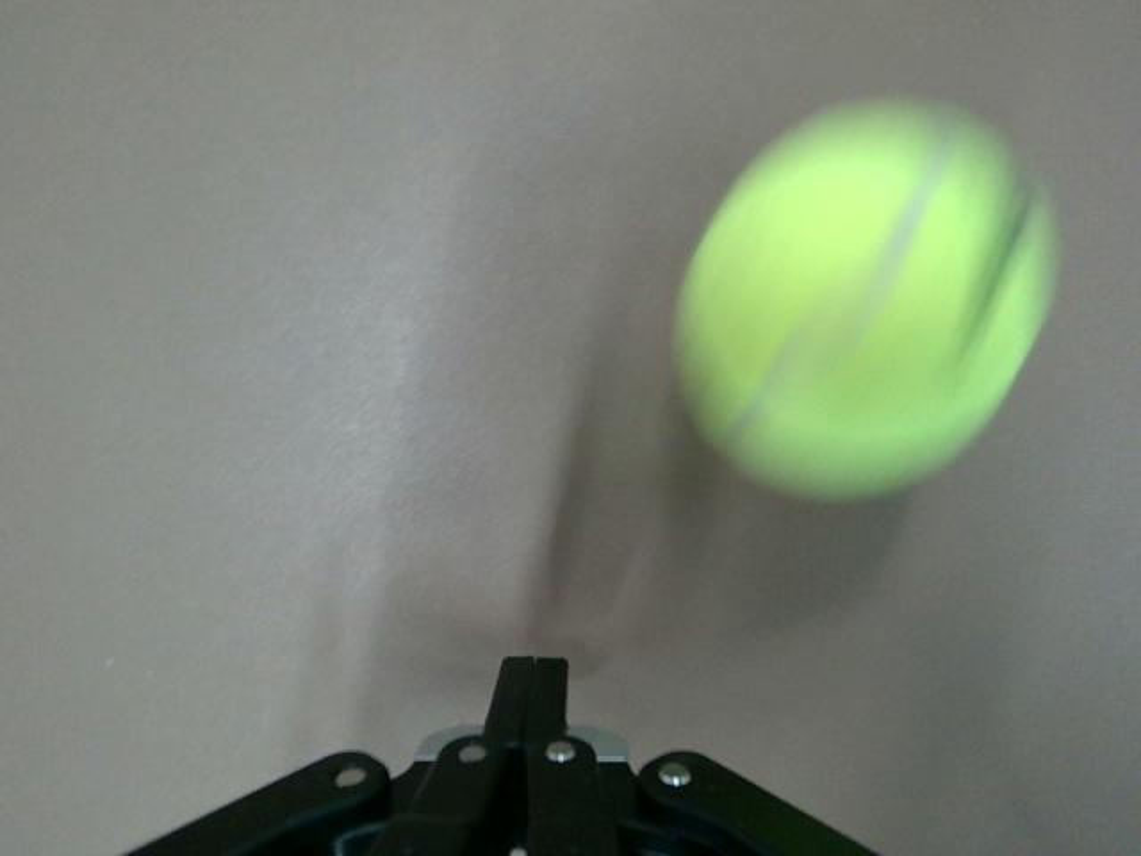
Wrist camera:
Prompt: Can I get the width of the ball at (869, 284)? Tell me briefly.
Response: About 7.7 cm.

